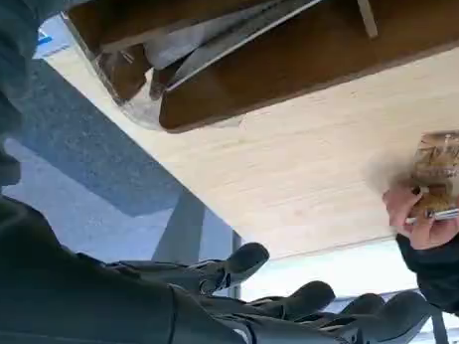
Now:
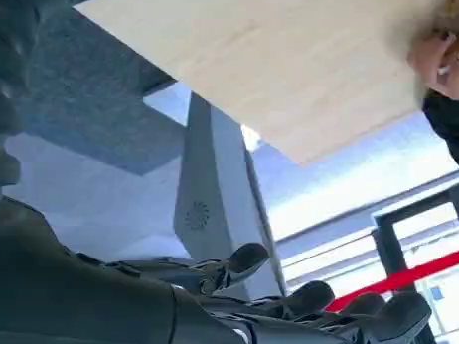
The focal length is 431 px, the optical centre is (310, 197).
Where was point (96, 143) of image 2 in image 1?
[97, 177]
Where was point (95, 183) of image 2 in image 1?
[85, 213]
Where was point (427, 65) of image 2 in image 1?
[397, 211]
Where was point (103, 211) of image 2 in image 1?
[85, 241]
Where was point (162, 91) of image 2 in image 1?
hidden
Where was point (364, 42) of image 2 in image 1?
[345, 173]
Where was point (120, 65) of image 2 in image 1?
hidden
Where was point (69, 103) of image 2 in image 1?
[82, 136]
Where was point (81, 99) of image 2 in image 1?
[96, 135]
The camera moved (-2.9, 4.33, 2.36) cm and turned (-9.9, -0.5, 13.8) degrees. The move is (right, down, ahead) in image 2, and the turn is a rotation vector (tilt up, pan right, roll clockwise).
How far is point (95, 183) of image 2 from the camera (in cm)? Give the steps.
Match in image 1: (85, 213)
Lens distortion: small
Corrected for the turn = (85, 213) rotated by (9.9, 0.5, -13.8) degrees = (92, 192)
Parallax in y = 192 - 183 = 9 px, too small to triangulate
Depth ≈ 196.7 cm
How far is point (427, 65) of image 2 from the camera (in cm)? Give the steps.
Match in image 1: (397, 211)
Lens distortion: small
Corrected for the turn = (397, 211) rotated by (9.9, 0.5, -13.8) degrees = (394, 115)
Parallax in y = 115 - 65 = 50 px
Pixels from centre = 115 - 197 = -82 px
Depth = (focal length · move down - pixels from centre · move ahead) / parallax = (431 · 4.33 - (-82) · 2.36) / 50 = (1866.23 - (-193.52)) / 50 = 2059.75 / 50 = 41.2 cm
